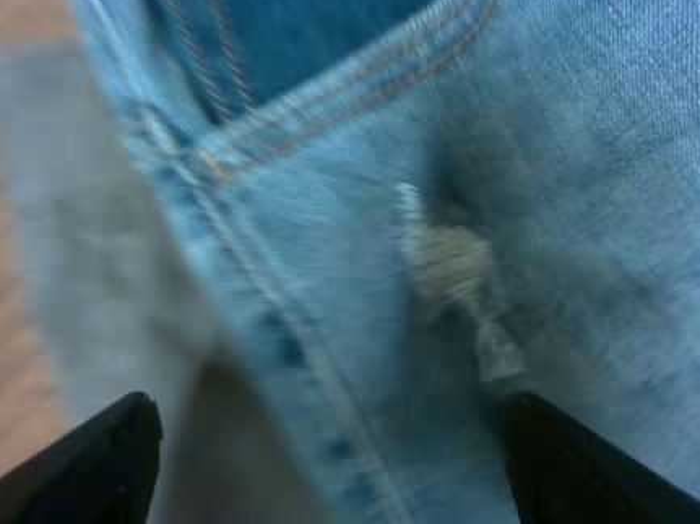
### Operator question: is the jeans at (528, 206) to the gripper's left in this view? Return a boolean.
false

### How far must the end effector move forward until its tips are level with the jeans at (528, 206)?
23 mm

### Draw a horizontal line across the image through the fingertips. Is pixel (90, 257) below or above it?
above

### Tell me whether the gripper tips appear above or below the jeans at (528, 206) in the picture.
below

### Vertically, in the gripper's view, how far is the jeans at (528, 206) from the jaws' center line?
up by 33 mm

